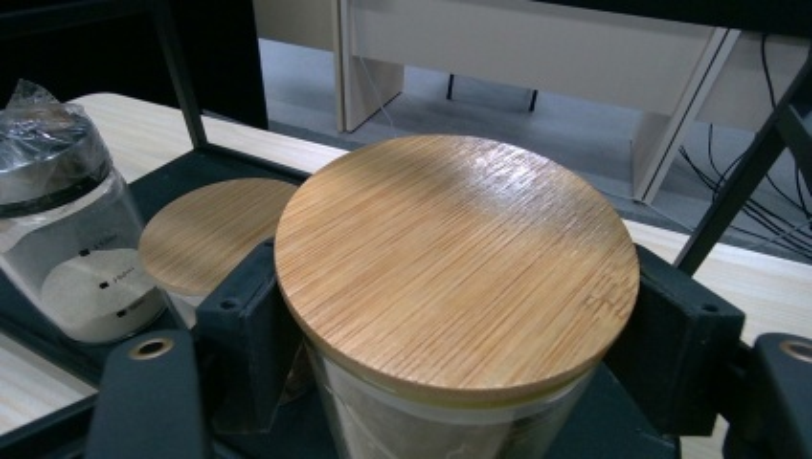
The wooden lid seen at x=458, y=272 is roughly 2 inches across.
